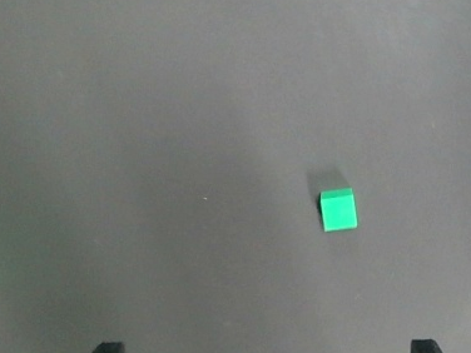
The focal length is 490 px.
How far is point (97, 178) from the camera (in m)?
0.56
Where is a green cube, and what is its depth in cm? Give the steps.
Location: (337, 203)
Endpoints: (335, 189), (340, 229)
Span in pixels = sqrt((340 - 335)**2 + (229 - 189)**2) = 40 px
Real span ~ 4.4 cm
Depth = focal length * real span / span in pixels = 490 * 4.4 / 40 = 53.9 cm
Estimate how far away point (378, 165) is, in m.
0.54
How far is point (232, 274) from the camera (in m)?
0.58
